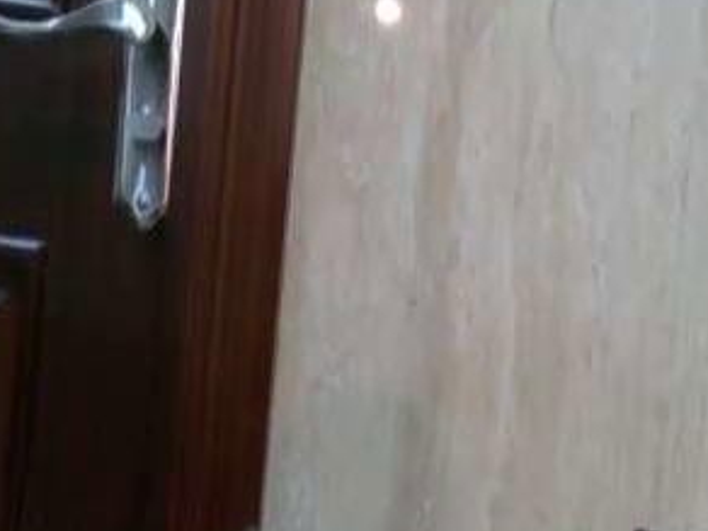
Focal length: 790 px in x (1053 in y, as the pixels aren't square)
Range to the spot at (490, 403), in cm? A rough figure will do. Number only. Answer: 47
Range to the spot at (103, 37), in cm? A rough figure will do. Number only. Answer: 58
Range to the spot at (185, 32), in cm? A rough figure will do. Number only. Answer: 57
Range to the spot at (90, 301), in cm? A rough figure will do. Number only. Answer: 58
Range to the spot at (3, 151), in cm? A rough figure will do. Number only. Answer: 59
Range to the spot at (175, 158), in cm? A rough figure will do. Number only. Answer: 57
